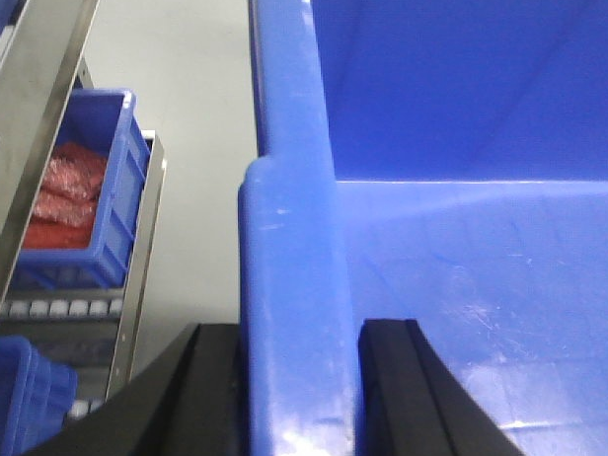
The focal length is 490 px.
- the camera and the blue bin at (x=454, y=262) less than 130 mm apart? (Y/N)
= N
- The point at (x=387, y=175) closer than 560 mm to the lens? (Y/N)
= Y
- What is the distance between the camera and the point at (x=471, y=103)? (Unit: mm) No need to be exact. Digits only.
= 246
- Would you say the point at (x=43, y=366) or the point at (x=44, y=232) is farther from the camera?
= point at (x=44, y=232)
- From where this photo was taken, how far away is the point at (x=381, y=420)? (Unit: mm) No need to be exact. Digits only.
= 83
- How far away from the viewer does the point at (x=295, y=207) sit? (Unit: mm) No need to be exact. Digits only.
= 106
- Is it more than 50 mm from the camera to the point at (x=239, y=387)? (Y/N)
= Y
